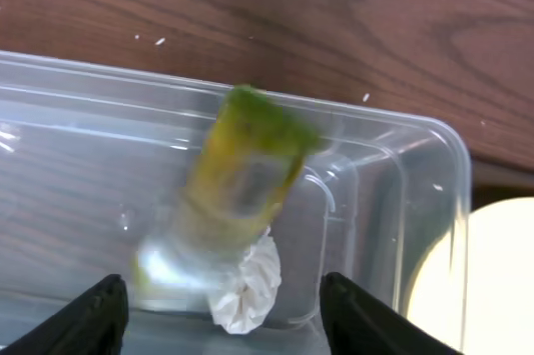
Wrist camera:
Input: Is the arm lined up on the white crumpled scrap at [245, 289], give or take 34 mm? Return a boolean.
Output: false
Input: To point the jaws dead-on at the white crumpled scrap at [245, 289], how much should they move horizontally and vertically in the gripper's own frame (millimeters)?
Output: 15 to the right, then 73 down
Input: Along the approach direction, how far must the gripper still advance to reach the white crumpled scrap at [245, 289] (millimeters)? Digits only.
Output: 72
